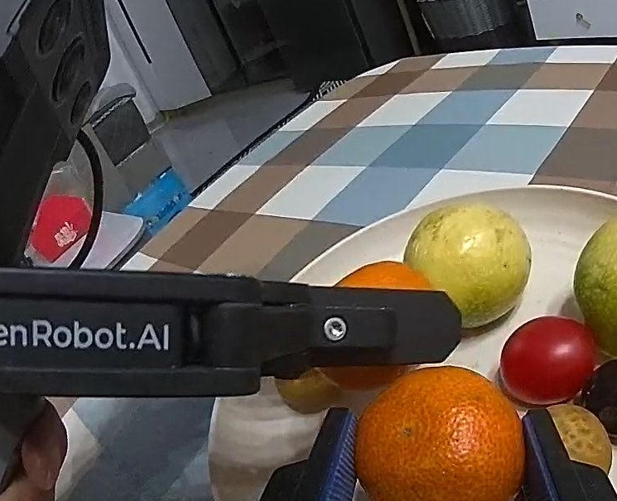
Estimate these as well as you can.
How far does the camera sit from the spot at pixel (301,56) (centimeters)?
About 225.6cm
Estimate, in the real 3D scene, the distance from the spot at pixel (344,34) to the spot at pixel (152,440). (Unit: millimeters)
About 2034mm
